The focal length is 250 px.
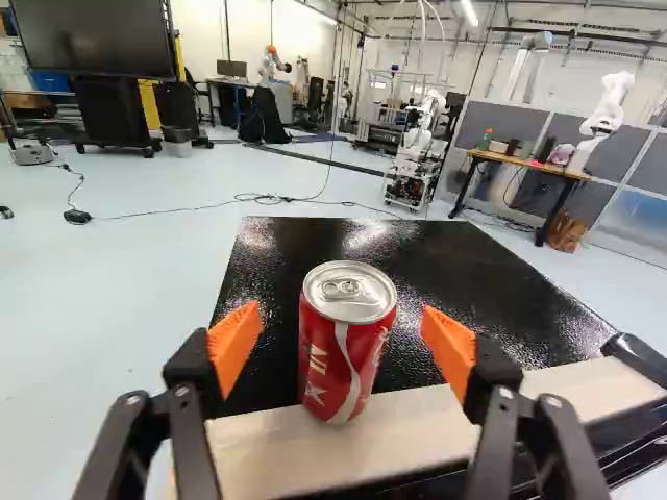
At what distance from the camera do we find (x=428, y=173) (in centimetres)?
269.9

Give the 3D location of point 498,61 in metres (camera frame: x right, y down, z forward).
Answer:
(3.706, -4.700, 5.811)

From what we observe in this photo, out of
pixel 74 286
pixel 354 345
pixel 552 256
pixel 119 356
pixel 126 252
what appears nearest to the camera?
pixel 354 345

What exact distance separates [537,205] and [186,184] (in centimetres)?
390.7

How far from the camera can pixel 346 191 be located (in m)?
3.243

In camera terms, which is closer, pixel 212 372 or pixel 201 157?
pixel 212 372

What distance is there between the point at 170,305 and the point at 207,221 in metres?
1.038

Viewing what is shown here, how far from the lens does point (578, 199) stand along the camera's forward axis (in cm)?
259.4

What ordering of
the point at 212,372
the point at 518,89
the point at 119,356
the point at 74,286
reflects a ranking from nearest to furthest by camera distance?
the point at 212,372 < the point at 119,356 < the point at 74,286 < the point at 518,89

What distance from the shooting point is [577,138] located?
2.328 meters

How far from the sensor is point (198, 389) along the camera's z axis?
0.113m

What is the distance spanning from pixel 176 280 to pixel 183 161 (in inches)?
111.89

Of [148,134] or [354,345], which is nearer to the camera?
[354,345]

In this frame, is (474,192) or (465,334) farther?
(474,192)

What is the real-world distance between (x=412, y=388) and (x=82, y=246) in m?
2.202

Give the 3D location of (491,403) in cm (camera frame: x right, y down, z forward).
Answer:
(6.3, 6.1, 10.5)

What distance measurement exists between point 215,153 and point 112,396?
413.2 centimetres

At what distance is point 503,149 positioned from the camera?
8.452ft

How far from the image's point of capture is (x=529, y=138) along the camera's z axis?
8.386ft

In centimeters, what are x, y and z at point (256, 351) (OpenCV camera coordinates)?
(-7.7, 8.2, 22.4)

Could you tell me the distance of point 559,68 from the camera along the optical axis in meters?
5.569

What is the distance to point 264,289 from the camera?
29.4 centimetres

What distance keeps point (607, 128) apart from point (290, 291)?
8.892 feet
